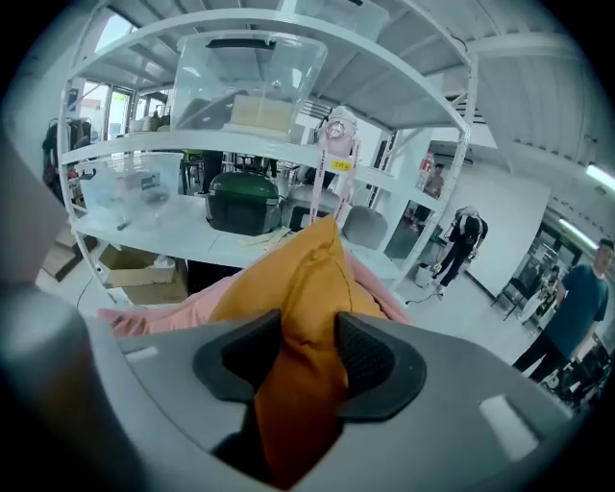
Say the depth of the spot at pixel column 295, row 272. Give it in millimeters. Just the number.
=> 121
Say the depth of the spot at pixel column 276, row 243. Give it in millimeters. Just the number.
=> 623
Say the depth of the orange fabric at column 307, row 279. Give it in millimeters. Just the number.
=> 121
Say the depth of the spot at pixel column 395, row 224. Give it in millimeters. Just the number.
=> 1100
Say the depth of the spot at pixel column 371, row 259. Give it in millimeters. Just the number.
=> 781
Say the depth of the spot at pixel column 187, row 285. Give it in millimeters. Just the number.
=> 678
